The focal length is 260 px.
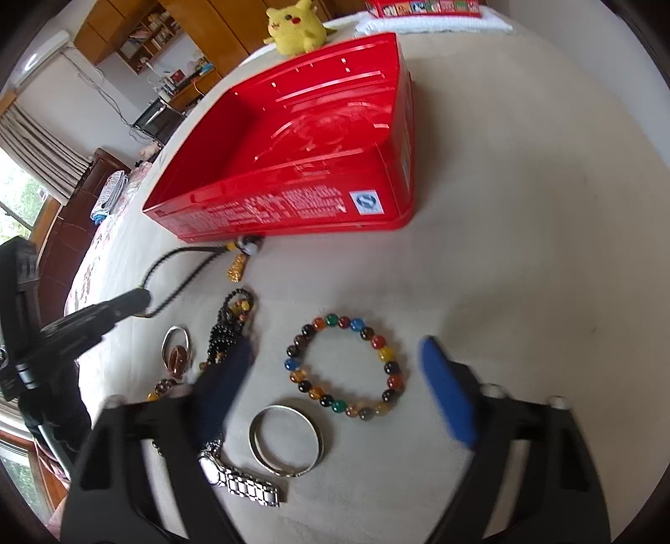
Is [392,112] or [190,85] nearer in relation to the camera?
[392,112]

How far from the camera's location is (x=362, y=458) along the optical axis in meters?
0.11

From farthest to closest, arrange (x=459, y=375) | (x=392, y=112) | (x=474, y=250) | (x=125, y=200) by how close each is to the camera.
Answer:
1. (x=125, y=200)
2. (x=474, y=250)
3. (x=392, y=112)
4. (x=459, y=375)

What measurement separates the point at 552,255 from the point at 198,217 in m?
0.26

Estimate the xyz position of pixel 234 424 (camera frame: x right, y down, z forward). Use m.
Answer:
(-0.071, 0.105, 0.148)

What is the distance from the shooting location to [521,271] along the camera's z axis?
0.12 metres

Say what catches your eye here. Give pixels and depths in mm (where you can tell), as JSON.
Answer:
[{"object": "red box", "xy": [272, 209], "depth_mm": 163}, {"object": "steel watch", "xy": [243, 481], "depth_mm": 121}, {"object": "silver bangle", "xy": [285, 440]}, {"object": "black bead necklace", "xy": [226, 335]}, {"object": "amber ring", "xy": [178, 352]}, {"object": "multicoloured bead bracelet", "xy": [392, 368]}]

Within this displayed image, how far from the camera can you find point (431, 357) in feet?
0.33

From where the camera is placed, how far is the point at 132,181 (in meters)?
1.60

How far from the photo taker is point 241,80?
0.51 metres

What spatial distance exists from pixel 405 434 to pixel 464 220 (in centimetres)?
13.0

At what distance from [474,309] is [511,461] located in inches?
3.53

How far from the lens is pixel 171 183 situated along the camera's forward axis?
23.1cm

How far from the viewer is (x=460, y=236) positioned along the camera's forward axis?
0.14 meters

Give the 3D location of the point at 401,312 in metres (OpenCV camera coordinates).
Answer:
(0.036, 0.021, 0.140)

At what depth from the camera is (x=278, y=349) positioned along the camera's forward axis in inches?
6.27

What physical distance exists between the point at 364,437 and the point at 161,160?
67.7 cm

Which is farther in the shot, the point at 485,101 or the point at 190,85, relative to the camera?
the point at 190,85
